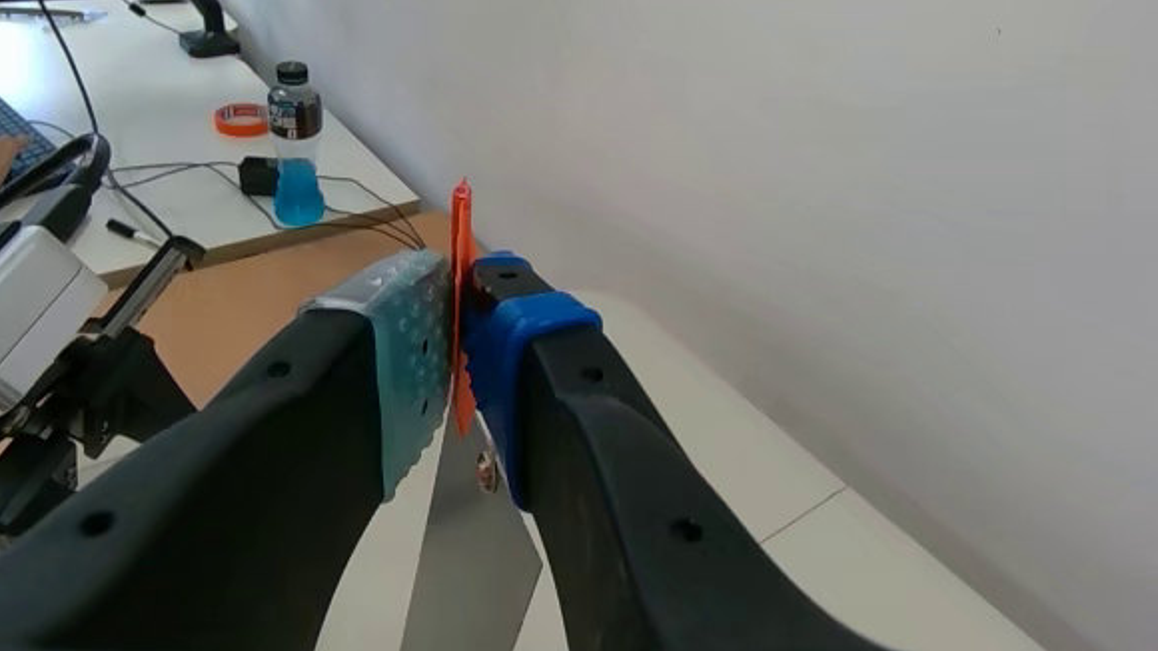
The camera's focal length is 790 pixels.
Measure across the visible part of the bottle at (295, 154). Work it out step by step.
Real size ≈ 22.6 cm
Edge pixels: (294, 62), (297, 224)
Size in pixels = sqrt((297 - 294)^2 + (224 - 62)^2) = 162 px
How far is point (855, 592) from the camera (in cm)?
47.3
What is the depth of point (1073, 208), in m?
0.51
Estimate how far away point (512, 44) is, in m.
0.95
